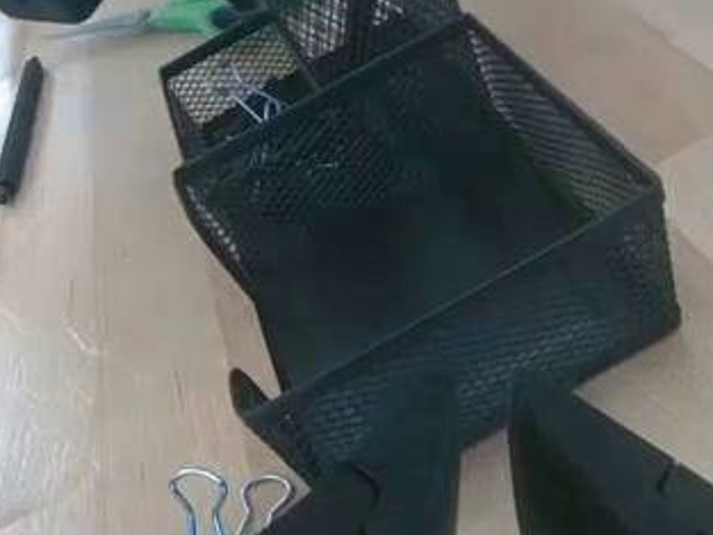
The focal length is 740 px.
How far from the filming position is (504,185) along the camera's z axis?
24.6 cm

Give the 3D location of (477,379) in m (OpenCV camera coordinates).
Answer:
(0.029, 0.027, 0.175)

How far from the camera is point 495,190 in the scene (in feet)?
0.810

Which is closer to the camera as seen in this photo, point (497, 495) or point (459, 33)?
point (497, 495)

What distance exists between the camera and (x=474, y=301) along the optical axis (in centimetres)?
16.1

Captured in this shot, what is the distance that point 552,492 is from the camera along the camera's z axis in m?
0.083

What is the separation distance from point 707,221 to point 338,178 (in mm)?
121

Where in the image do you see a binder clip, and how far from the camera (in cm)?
(217, 504), 20.9 cm

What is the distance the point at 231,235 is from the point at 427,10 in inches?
4.18

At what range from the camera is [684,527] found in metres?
0.061

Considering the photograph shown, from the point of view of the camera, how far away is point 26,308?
1.030 feet

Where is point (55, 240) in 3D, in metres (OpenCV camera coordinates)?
(-0.132, -0.012, 0.340)

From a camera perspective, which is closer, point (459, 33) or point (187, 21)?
point (459, 33)

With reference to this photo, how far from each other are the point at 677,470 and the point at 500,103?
0.651 feet

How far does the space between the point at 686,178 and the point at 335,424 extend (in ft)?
0.434

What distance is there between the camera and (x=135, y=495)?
0.224 m

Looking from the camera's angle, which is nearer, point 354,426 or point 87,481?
point 354,426

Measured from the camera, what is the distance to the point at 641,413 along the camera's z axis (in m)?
0.176
